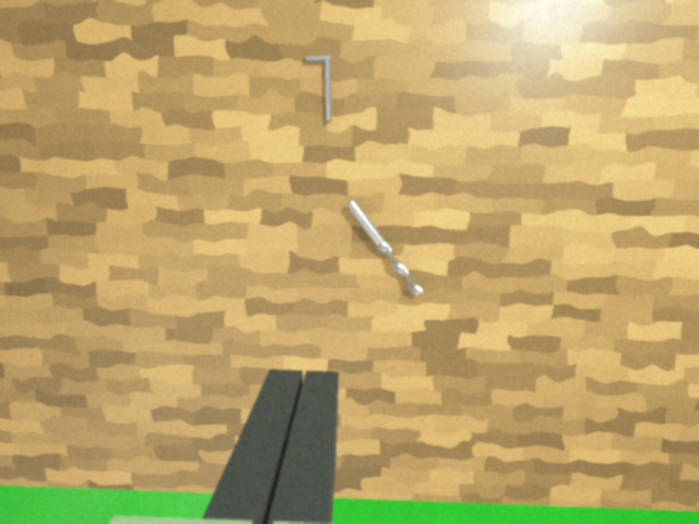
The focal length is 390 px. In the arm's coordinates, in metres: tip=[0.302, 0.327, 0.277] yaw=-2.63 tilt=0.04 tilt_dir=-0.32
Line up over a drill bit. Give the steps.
Drill bit: at (381, 245)
Where the gripper would land: (345, 261)
Error right in the picture ≈ 0.029 m
Error up in the picture ≈ 0.016 m
Picture right, in the arm's axes = (cos(yaw), sin(yaw)) = (cos(-2.63), sin(-2.63)) = (-0.872, -0.490)
Picture up, in the arm's axes = (-sin(yaw), cos(yaw)) = (0.490, -0.872)
Move = error right · picture right + error up · picture up = 0.029 · (-0.872, -0.490) + 0.016 · (0.490, -0.872) = (-0.017, -0.028) m
New position = tip + move = (0.302, 0.327) + (-0.017, -0.028) = (0.285, 0.299) m
Distance to move = √((-0.017)² + (-0.028)²) = 0.033 m
Lined up to begin with (within 0.02 m)? 0.033 ≥ 0.02, so no
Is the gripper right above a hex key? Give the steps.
Hex key: at (327, 82)
Where the gripper would land: (345, 261)
Error right in the picture ≈ -0.019 m
Error up in the picture ≈ 0.142 m
Picture right, in the arm's axes = (cos(yaw), sin(yaw)) = (cos(-2.63), sin(-2.63)) = (-0.872, -0.490)
Picture up, in the arm's axes = (-sin(yaw), cos(yaw)) = (0.490, -0.872)
Move = error right · picture right + error up · picture up = -0.019 · (-0.872, -0.490) + 0.142 · (0.490, -0.872) = (0.086, -0.115) m
New position = tip + move = (0.302, 0.327) + (0.086, -0.115) = (0.388, 0.212) m
Distance to move = √(0.086² + (-0.115)²) = 0.144 m
Lined up (within 0.02 m)? 0.144 ≥ 0.02, so no
